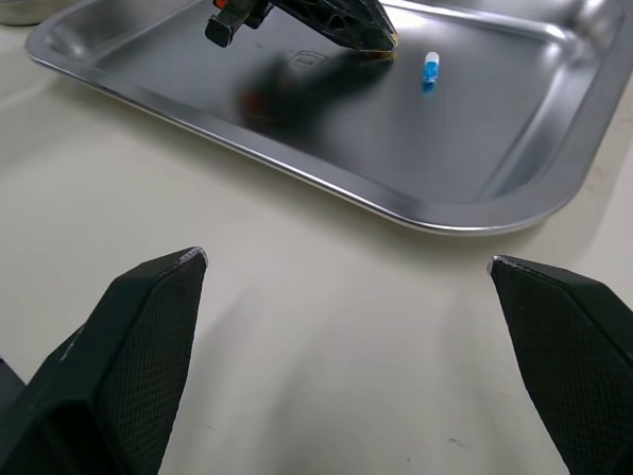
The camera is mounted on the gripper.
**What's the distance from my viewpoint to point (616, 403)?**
2.4 inches

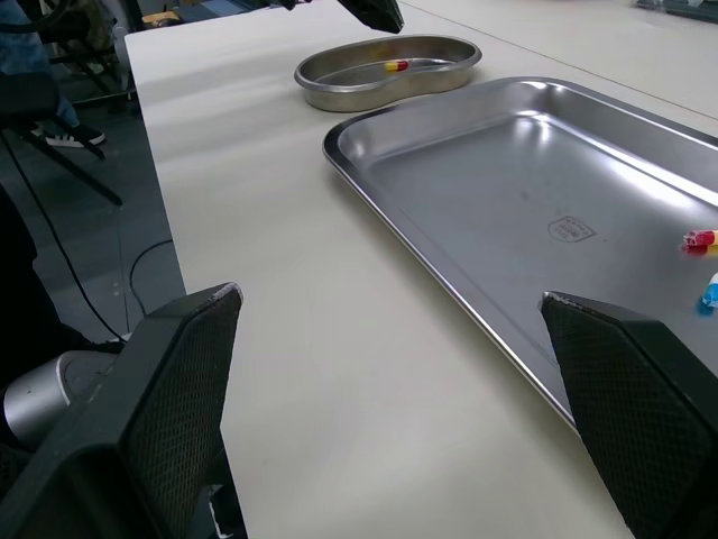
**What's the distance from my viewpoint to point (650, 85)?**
15.0 inches

